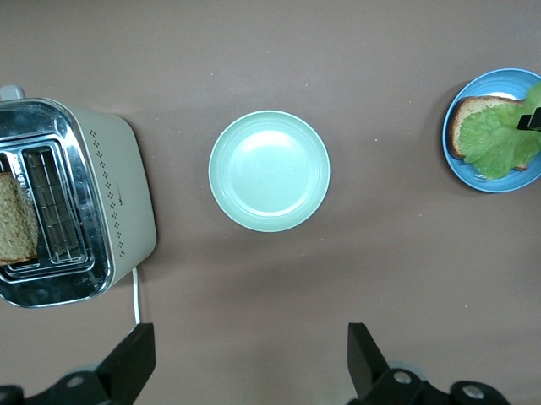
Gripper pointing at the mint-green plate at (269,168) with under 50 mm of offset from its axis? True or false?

False

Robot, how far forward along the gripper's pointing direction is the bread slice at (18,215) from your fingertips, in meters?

0.226 m

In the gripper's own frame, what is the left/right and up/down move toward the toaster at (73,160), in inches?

Left: 8.7 in / up: 3.8 in

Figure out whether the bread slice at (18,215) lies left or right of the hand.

Left

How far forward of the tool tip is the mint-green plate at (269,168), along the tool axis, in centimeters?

40.1 cm

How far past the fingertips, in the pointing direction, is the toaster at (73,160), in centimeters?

22.1 cm

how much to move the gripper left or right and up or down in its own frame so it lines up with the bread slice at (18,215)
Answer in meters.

Left: 0.294 m / up: 0.031 m

